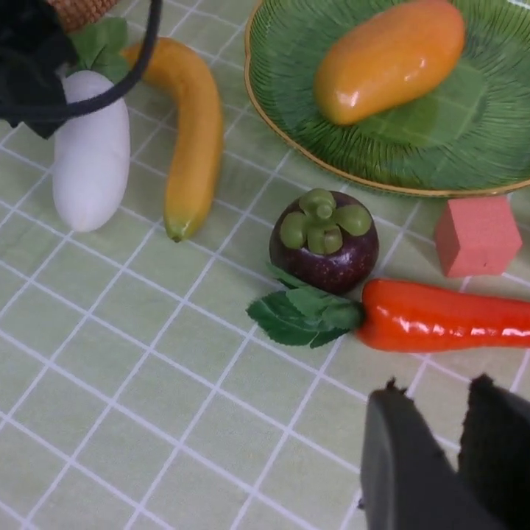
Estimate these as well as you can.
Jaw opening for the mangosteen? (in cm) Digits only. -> 6.2
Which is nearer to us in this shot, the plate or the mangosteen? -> mangosteen
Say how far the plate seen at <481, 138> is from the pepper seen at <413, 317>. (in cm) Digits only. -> 17.8
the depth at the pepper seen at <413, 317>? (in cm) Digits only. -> 37.3
